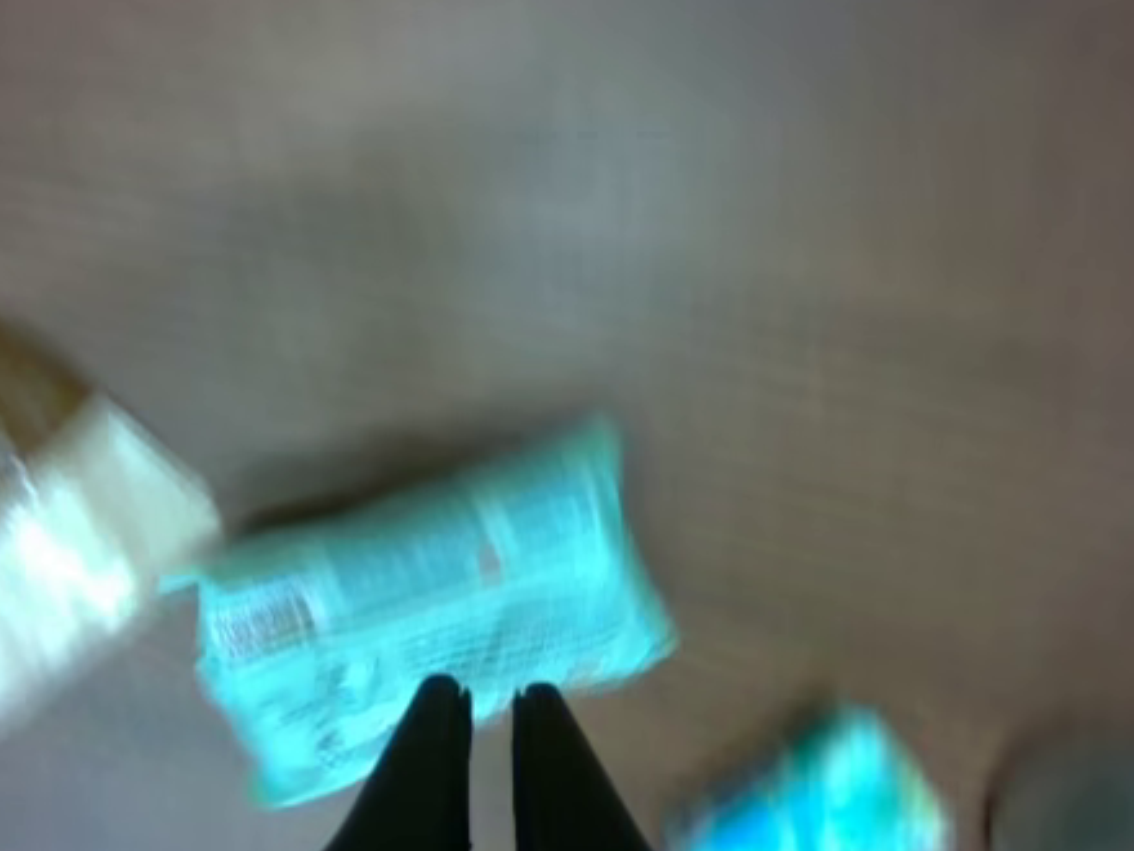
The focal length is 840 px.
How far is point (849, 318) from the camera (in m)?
0.247
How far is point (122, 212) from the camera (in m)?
0.220
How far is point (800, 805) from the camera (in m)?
0.252
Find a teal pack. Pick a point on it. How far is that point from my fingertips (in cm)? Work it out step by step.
Where the fingertips would meet: at (511, 723), depth ≈ 9.5 cm
Teal pack: at (472, 584), depth ≈ 22.4 cm
Ahead = object depth - fingertip depth = 22.4 - 9.5 = 12.9 cm
Right of the fingertips ≈ -1.0 cm
Down from the fingertips ≈ 1.0 cm
Distance = √(ahead² + right² + down²) = √(12.9² + (-1.0)² + 1.0²) = 13.0 cm
